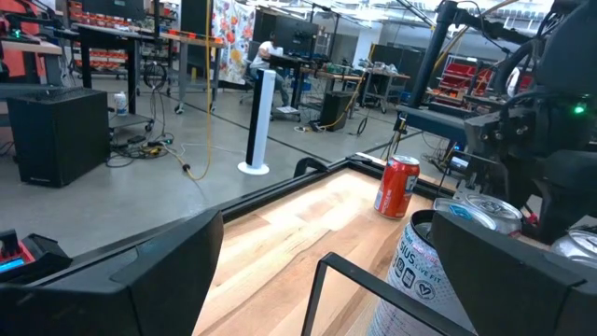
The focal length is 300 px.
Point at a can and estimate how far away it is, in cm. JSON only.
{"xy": [401, 172], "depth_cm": 58.4}
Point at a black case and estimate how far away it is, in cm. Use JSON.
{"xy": [59, 117], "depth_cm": 176.5}
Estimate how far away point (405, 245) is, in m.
0.174
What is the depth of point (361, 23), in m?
4.749
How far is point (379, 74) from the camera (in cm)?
466.8
